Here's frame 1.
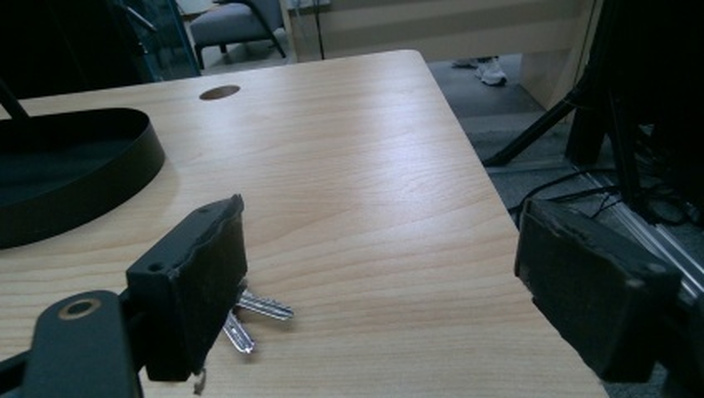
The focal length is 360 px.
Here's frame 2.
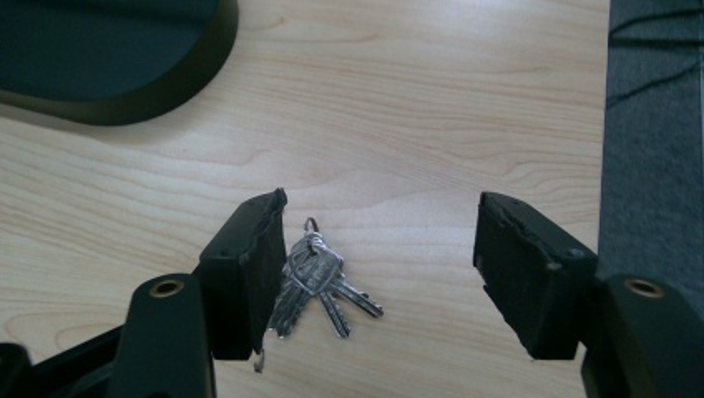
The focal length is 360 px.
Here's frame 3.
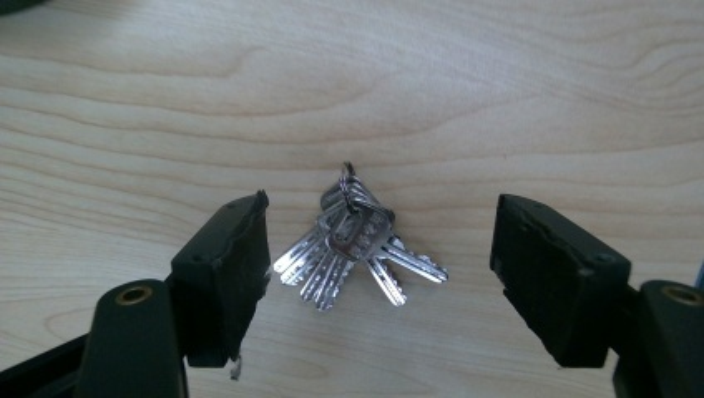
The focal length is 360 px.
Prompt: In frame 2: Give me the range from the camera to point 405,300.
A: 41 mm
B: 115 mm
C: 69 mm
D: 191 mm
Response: D

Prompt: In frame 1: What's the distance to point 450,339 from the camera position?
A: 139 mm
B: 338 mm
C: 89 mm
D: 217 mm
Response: A

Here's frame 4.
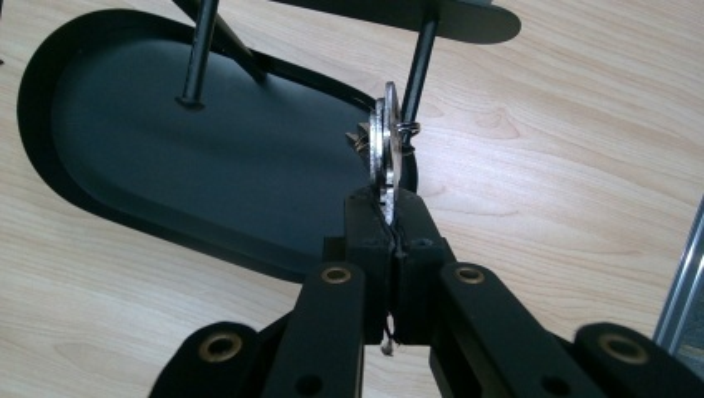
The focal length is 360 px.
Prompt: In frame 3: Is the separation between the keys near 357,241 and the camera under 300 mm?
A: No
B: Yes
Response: B

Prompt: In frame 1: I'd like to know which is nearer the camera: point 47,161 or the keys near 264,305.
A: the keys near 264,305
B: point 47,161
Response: A

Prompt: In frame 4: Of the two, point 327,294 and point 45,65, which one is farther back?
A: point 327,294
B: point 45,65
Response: B

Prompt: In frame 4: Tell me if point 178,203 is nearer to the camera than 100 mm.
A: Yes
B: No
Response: B

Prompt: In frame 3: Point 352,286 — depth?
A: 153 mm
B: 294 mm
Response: A

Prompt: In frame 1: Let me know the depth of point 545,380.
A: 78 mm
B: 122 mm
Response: B

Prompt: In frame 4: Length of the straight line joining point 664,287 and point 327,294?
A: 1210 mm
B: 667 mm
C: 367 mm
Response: C

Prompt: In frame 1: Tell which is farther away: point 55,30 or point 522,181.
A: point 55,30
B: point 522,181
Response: B

